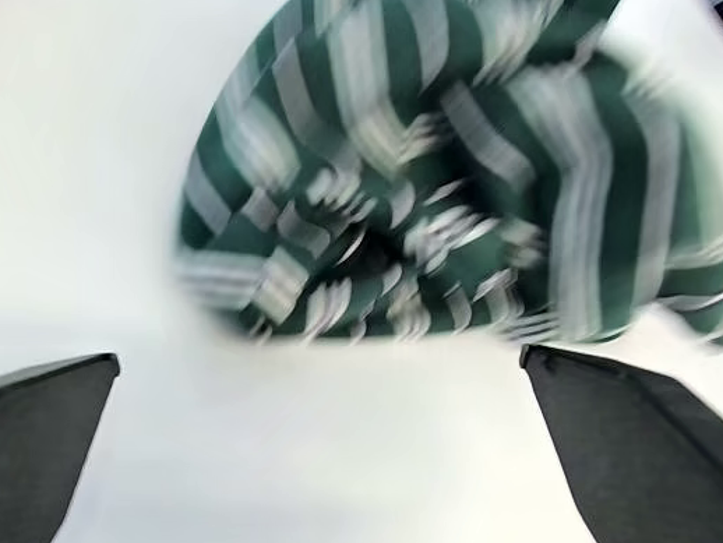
The depth of the point at 330,240 is 6 inches.
The range from the camera to the point at 316,194 is 6 inches.
The nearer to the camera, of the point at 78,383 and the point at 325,203, is the point at 78,383.
From the lens, the point at 351,524 is about 5 inches away.
The point at 351,524 lies at a distance from the point at 646,200 of about 6 inches.
The point at 646,200 is at a depth of 6 inches.
The 3D distance between the point at 78,383 and the point at 344,194 comes to 4 inches.
The z-distance from the camera to the point at 344,194 is 6 inches.
